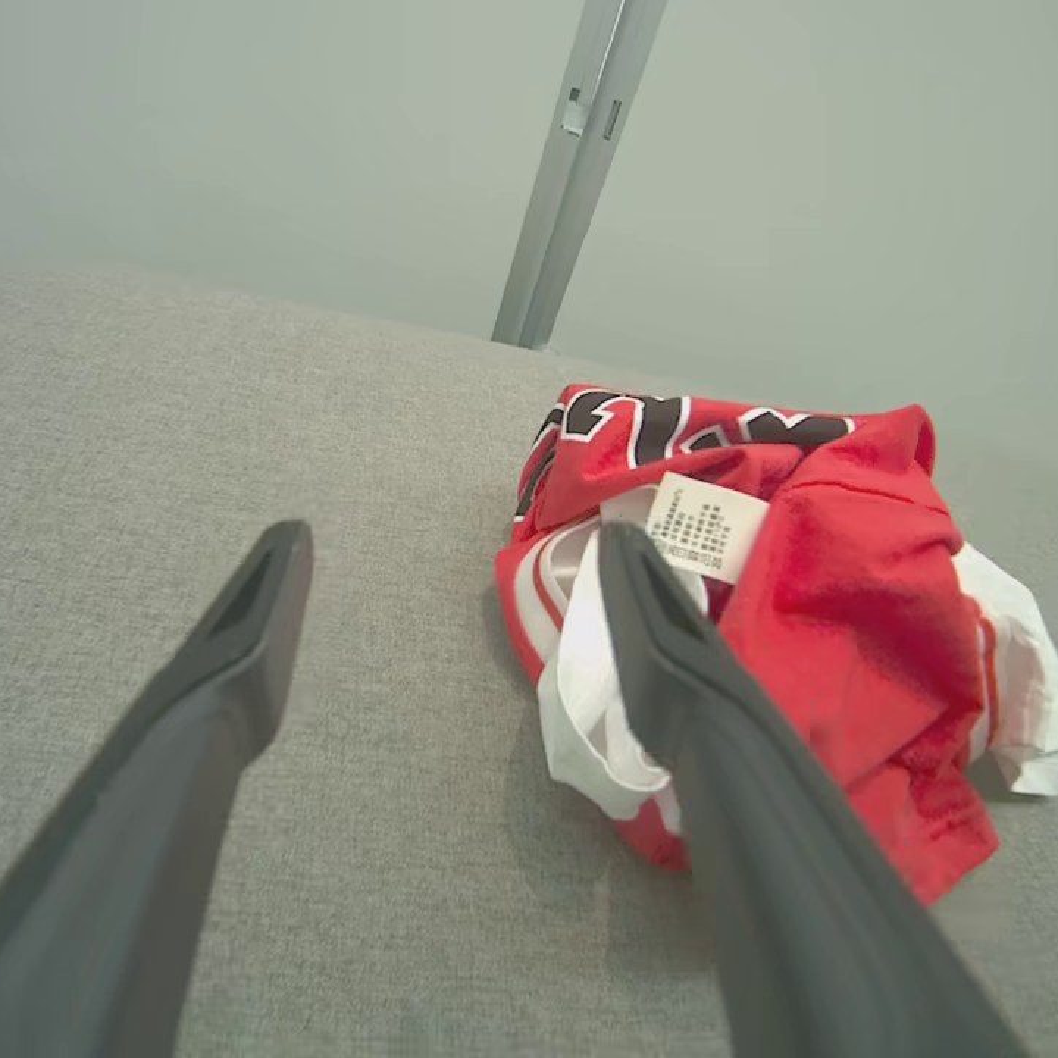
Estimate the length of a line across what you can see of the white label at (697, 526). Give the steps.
Physical size ~ 2.9 cm
Edges: (649, 510), (751, 544)
Apparent size = sqrt((751 - 649)**2 + (544 - 510)**2) = 108 px
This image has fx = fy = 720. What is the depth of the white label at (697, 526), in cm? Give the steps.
Distance from the camera = focal length * physical size / apparent size = 720 * 2.9 / 108 = 19.3 cm
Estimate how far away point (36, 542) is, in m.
0.237
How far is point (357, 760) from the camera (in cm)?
20.8
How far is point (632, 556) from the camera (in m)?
0.099
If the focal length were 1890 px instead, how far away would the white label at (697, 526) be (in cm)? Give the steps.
Distance from the camera = focal length * physical size / apparent size = 1890 * 2.9 / 108 = 50.8 cm
